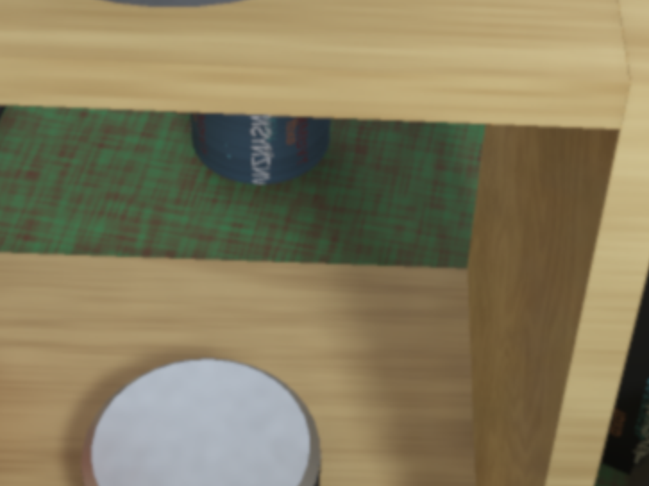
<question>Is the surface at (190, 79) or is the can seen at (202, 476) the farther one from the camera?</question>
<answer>The can seen at (202, 476).</answer>
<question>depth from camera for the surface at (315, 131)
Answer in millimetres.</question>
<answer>703 millimeters.</answer>
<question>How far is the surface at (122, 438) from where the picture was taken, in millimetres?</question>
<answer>567 millimeters.</answer>
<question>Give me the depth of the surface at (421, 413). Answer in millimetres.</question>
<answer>619 millimeters.</answer>
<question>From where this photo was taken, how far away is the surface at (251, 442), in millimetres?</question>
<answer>567 millimeters.</answer>
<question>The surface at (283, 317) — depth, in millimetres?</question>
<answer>651 millimeters.</answer>
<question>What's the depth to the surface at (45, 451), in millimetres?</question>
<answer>606 millimeters.</answer>
